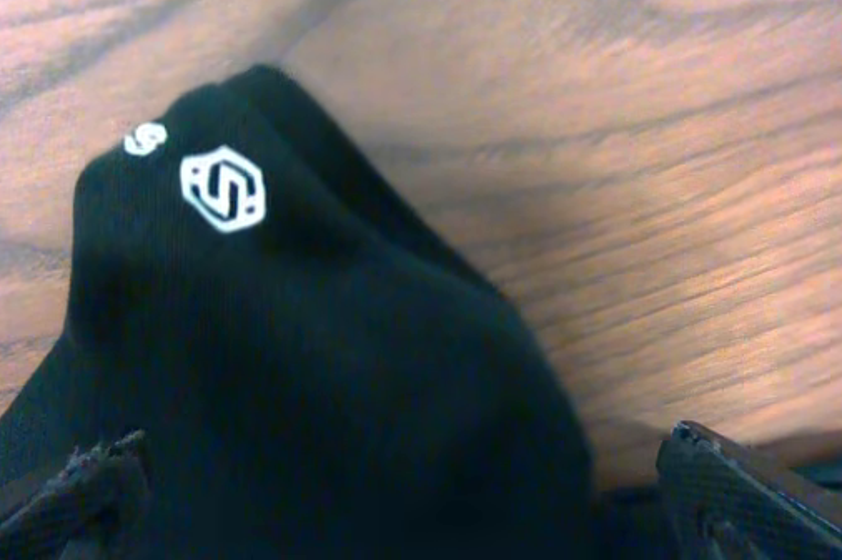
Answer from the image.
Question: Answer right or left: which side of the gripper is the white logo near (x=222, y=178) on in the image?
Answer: left

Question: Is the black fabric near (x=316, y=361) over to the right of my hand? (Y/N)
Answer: N

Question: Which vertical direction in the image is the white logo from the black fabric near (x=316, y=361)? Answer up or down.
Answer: up

